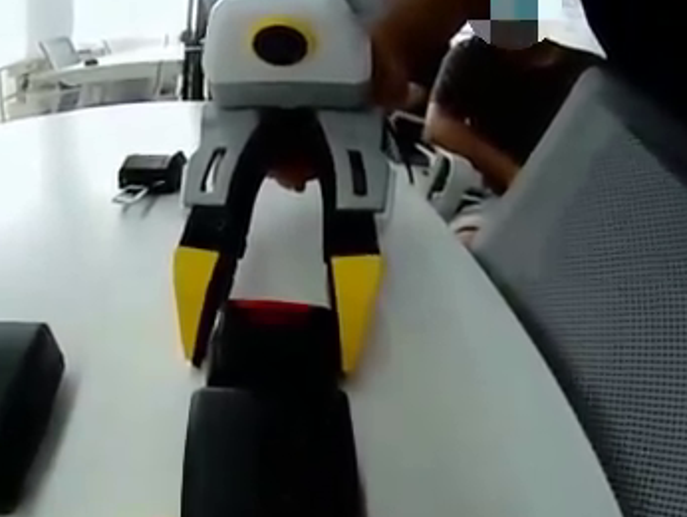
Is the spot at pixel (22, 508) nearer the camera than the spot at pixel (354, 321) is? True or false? true
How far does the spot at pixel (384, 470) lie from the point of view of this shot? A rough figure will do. 139 mm
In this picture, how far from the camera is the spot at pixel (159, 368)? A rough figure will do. 159 mm
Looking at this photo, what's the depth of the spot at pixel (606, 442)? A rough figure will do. 180 mm
